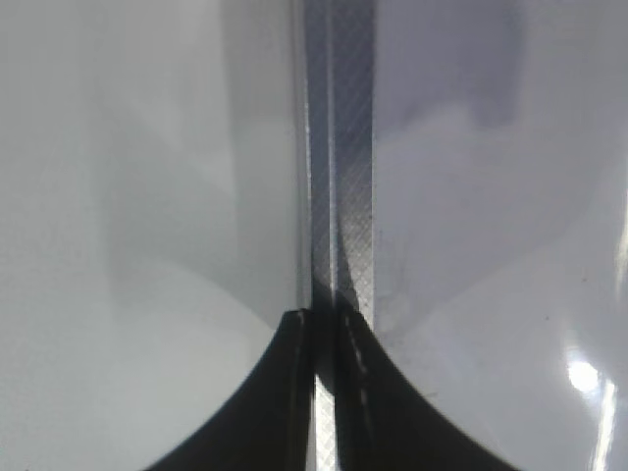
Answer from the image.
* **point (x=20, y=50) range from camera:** 9.5 centimeters.
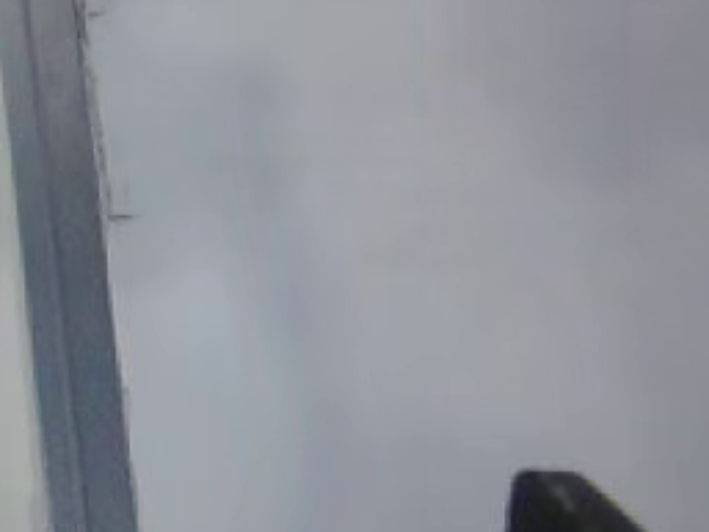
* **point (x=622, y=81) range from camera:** 30.9 centimeters.
